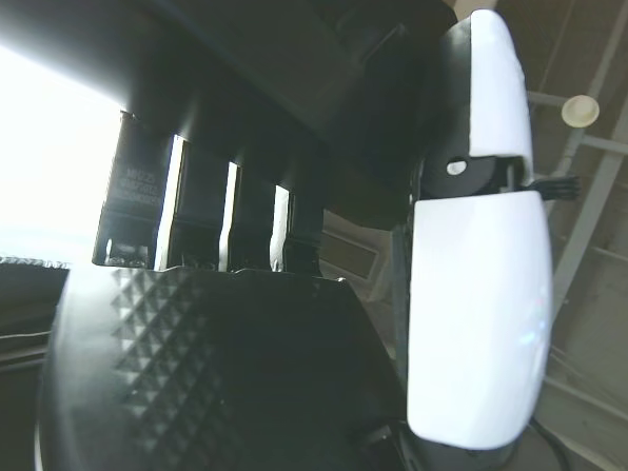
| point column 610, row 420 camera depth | 1.8m |
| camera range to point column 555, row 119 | 1.6m |
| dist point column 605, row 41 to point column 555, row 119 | 0.5m |
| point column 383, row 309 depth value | 1.8m |
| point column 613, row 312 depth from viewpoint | 1.8m |
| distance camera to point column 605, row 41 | 1.7m |
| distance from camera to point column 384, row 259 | 1.8m |
